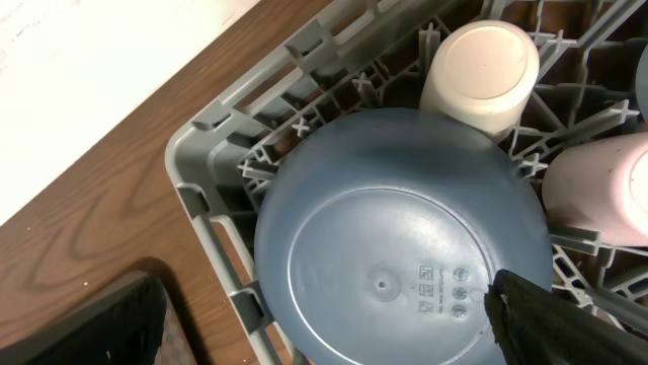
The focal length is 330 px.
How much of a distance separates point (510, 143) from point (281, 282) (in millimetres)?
204

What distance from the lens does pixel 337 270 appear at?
192 millimetres

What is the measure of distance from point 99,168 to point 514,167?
0.46 metres

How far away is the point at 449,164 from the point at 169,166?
210 mm

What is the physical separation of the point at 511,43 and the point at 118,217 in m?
0.44

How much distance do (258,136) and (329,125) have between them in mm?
140

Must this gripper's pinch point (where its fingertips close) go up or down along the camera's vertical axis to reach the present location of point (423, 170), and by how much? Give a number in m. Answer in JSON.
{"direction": "up", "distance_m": 0.040}

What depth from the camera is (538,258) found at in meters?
0.17

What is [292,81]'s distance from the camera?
275 millimetres

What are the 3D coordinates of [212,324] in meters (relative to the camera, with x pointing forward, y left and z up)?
(0.356, 0.119, -0.156)

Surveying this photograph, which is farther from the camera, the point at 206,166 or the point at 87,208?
the point at 87,208

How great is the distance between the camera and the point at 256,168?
0.32m

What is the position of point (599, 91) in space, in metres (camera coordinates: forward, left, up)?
(0.236, -0.202, 0.065)

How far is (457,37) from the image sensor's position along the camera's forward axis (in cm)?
18.9

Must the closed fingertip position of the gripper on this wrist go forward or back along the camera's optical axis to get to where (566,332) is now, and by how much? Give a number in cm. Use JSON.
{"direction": "back", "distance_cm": 2.9}

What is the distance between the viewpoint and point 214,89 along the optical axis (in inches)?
14.82

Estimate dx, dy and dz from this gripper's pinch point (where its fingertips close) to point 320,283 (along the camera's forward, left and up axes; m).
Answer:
(0.103, 0.000, -0.027)

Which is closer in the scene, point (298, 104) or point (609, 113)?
point (609, 113)

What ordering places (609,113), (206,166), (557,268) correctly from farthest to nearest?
(206,166), (557,268), (609,113)

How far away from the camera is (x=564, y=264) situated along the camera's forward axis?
9.52 inches

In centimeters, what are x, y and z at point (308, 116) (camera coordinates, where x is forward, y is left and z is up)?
(31.6, 1.2, 6.2)

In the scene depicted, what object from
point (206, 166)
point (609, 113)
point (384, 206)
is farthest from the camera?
point (206, 166)

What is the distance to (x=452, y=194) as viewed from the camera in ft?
0.55

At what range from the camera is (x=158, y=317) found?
0.302 feet

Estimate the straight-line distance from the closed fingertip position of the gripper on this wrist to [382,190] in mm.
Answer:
92

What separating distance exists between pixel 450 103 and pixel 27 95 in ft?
1.27
